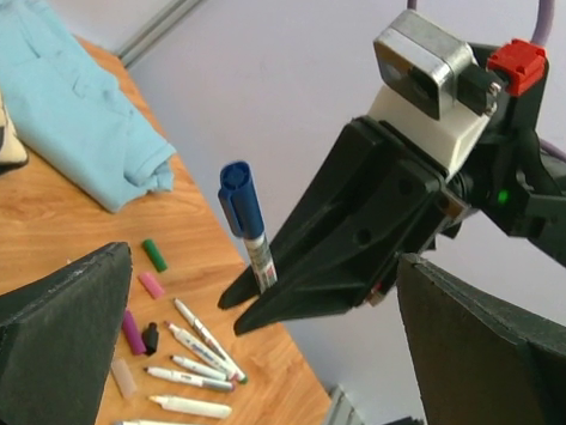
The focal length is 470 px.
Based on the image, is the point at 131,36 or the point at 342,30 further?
the point at 131,36

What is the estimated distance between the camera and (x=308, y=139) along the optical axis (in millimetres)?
812

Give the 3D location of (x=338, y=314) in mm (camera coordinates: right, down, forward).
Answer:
(33, 61, 283)

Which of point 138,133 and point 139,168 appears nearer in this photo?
point 139,168

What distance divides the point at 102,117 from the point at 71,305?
1.705ft

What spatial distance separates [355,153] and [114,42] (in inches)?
29.51

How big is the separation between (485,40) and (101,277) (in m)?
0.762

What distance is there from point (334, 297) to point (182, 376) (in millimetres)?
245

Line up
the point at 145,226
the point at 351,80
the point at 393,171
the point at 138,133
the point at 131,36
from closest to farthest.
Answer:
the point at 393,171 → the point at 145,226 → the point at 138,133 → the point at 351,80 → the point at 131,36

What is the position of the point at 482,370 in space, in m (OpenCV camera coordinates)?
(0.039, 0.031, 0.092)

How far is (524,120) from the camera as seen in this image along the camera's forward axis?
29.9cm

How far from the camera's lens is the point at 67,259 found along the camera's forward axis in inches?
16.64

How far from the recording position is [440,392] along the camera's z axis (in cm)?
11.3

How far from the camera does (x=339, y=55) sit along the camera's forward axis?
0.794m

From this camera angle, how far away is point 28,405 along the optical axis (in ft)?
0.282

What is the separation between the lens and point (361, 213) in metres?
0.242

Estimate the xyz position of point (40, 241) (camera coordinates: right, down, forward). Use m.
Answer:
(-0.215, 0.025, 0.405)

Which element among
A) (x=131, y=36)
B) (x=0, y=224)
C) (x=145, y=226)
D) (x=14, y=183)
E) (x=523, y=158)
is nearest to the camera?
(x=523, y=158)

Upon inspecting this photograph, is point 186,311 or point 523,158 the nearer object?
point 523,158

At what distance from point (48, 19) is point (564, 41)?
2.396 feet

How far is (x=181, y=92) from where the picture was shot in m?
0.876

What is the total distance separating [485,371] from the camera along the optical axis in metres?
0.091

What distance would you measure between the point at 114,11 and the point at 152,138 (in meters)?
0.284
